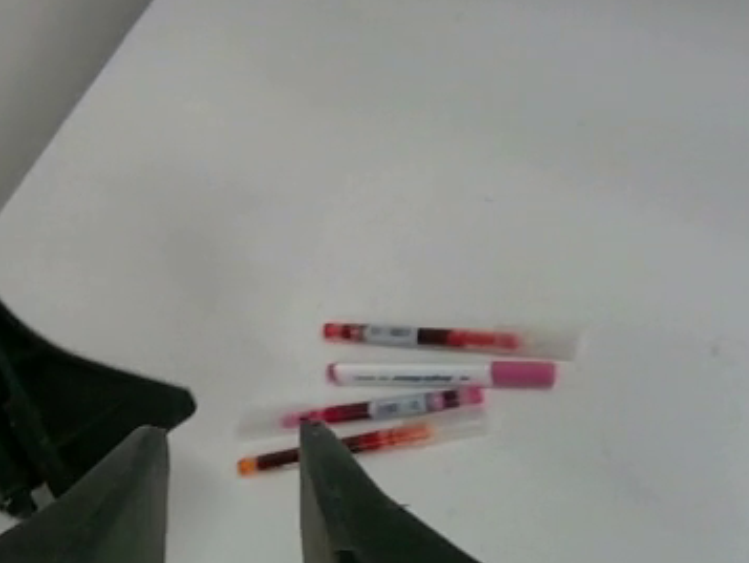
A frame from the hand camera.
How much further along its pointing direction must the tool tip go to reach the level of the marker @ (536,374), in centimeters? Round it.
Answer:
approx. 16 cm
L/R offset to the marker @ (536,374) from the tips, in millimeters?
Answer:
139 mm right
